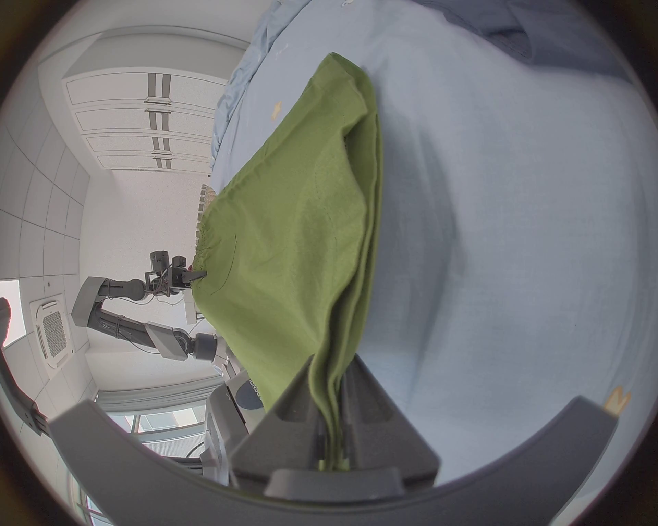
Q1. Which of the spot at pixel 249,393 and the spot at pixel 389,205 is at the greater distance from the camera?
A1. the spot at pixel 249,393

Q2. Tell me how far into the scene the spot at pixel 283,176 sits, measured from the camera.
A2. roughly 6.7in

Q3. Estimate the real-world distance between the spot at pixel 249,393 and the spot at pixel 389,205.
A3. roughly 13.1in

